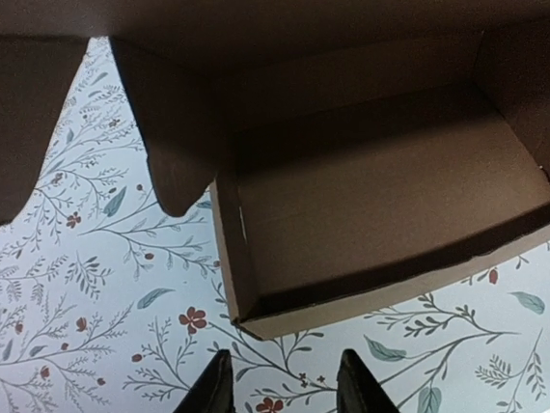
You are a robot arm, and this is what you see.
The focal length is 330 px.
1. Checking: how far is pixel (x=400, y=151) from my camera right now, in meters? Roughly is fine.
Depth: 0.25 m.
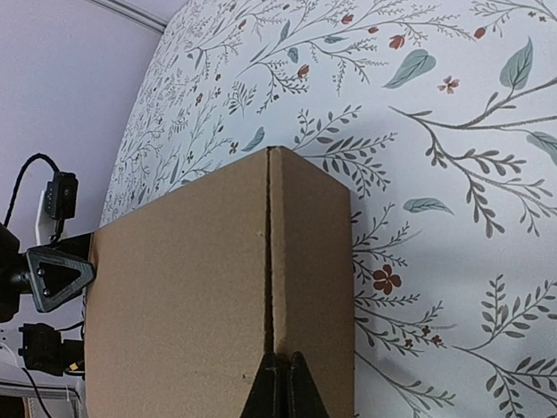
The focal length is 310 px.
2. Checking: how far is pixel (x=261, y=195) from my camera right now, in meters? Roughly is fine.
Depth: 0.12 m.
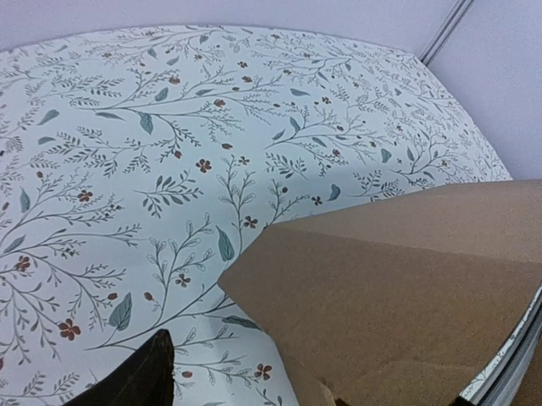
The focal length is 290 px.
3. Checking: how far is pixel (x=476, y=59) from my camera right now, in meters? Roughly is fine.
Depth: 0.60 m.
